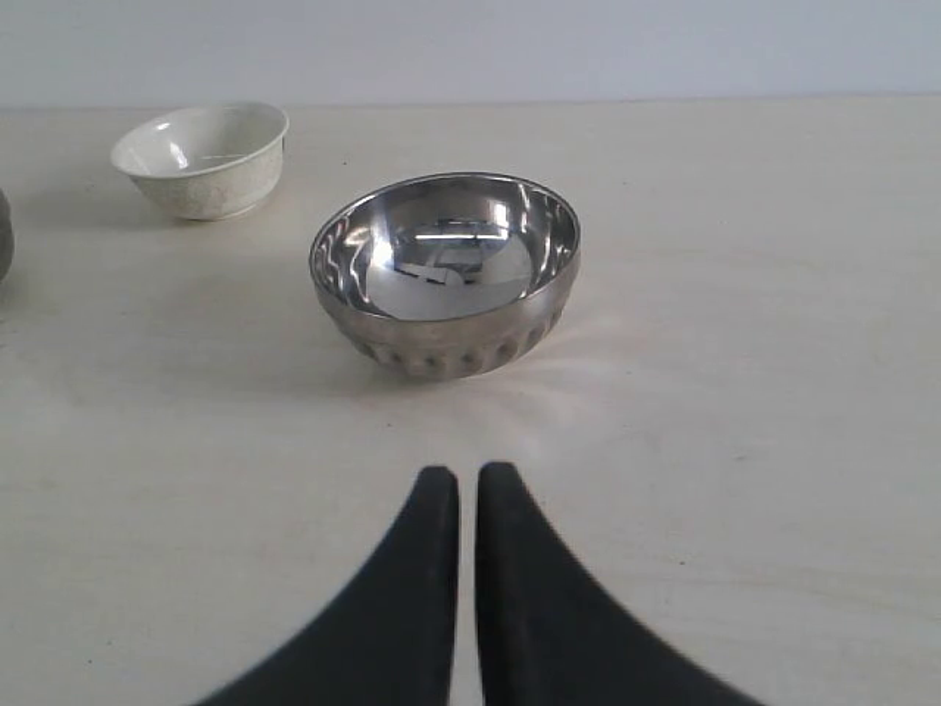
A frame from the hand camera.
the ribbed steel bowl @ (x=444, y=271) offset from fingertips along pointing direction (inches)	10.5
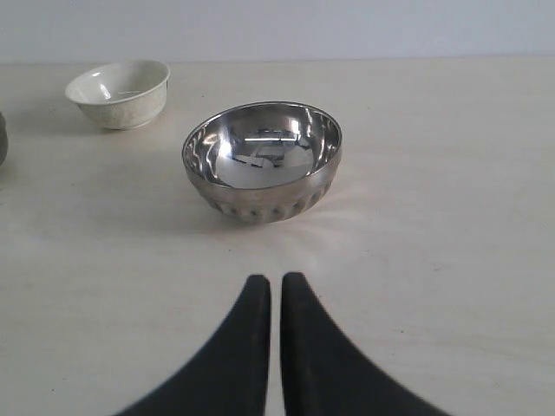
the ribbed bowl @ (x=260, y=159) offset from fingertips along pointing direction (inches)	10.5
